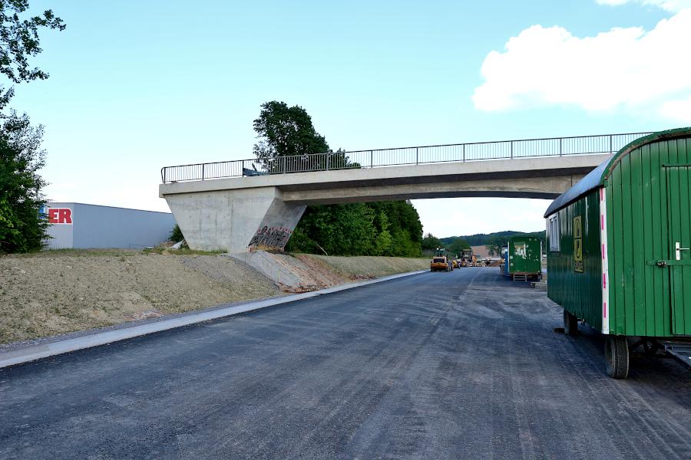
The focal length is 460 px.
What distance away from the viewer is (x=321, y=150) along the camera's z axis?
4209 centimetres

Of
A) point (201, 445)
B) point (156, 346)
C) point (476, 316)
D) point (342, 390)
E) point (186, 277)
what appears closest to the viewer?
point (201, 445)

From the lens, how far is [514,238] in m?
36.2

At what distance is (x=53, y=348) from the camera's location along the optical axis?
375 inches

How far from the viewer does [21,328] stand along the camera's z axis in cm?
1084

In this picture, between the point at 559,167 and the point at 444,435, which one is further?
the point at 559,167

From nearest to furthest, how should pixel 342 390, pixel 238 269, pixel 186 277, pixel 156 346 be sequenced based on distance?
pixel 342 390 → pixel 156 346 → pixel 186 277 → pixel 238 269

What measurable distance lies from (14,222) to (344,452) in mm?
21145

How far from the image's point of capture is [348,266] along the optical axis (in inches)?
1706

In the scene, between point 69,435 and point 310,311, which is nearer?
point 69,435

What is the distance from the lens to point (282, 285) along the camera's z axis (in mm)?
26062

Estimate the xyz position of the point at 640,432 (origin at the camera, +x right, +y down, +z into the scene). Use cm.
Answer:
(320, 219, 498)

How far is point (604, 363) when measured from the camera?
8.43 metres

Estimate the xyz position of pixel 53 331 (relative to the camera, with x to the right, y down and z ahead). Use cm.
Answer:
(-715, 249, 1124)

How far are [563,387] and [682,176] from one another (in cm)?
356

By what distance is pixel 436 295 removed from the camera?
2258cm

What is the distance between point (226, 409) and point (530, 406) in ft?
12.7

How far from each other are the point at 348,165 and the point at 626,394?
2422cm

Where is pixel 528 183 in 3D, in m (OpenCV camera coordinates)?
(10.30, -2.61, 25.83)

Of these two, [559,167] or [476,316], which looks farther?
[559,167]

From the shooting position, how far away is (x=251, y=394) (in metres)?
6.38

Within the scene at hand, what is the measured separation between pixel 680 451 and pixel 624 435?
55 centimetres

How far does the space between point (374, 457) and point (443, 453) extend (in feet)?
2.23
